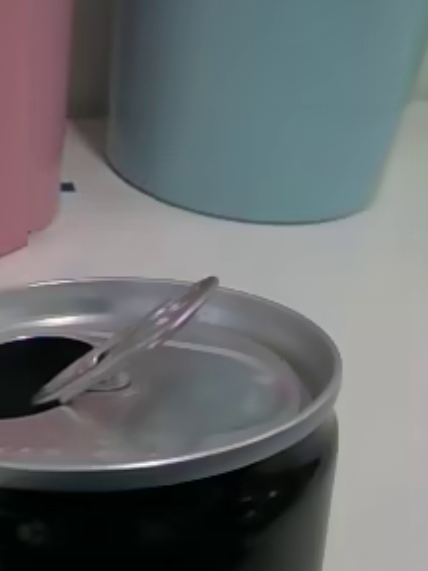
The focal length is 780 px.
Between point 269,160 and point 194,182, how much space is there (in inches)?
1.43

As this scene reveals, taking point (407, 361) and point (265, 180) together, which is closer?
point (407, 361)

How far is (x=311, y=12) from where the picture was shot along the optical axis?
0.334m

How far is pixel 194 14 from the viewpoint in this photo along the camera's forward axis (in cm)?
34.1

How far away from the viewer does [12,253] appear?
32.7 cm

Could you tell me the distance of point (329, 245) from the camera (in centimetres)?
37.1

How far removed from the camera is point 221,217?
0.381m

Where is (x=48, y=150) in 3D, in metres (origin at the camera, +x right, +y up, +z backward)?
(-0.069, 0.056, -0.328)

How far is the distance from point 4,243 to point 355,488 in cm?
17.4

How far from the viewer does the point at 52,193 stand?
346 millimetres

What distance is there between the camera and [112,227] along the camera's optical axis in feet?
1.178

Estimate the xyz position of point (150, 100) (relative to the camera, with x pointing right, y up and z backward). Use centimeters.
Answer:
(-3.0, 8.6, -37.3)

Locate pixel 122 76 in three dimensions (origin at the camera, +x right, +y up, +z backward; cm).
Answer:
(-4.5, 10.0, -38.7)

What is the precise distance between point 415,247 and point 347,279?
0.173 feet

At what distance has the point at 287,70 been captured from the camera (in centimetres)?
34.6

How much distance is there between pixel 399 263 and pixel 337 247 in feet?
0.092

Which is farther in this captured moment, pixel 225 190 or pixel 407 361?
pixel 225 190

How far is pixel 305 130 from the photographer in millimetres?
361

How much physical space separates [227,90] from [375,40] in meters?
0.064

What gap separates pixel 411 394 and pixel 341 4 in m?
0.163
